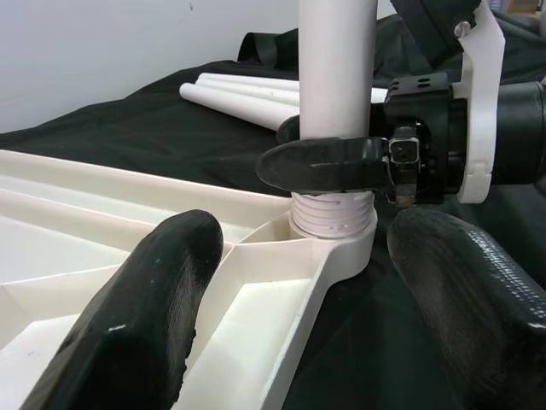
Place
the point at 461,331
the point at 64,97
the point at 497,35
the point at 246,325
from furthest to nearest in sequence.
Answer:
the point at 64,97 → the point at 246,325 → the point at 497,35 → the point at 461,331

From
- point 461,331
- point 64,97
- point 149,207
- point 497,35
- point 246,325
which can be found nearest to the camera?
point 461,331

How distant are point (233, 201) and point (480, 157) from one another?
16.2cm

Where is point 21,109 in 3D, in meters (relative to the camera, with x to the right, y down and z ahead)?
(-0.388, -0.142, 0.512)

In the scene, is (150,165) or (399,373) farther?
(150,165)

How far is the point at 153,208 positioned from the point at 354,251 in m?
0.182

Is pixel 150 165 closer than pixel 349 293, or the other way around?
pixel 349 293

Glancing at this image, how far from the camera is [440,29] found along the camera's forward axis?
134mm

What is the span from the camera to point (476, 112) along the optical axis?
0.483 ft

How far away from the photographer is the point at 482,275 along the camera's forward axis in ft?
0.211

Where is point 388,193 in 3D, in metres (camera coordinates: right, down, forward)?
(0.055, -0.005, 0.172)

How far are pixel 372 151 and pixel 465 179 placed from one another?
0.145 ft

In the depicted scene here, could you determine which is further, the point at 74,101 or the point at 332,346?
the point at 74,101

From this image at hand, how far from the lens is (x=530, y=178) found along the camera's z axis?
0.158 metres

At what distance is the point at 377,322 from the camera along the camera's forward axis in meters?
0.175

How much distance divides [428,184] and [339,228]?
5.4 centimetres

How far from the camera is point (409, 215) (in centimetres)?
9.2

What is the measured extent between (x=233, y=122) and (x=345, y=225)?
0.984 ft

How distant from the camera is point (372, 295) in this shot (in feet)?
0.620

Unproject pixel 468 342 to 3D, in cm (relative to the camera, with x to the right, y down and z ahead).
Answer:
(3.6, 2.6, 6.5)

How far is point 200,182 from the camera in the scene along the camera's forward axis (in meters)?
0.319

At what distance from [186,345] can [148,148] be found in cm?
36.4

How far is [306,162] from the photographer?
17.7 centimetres
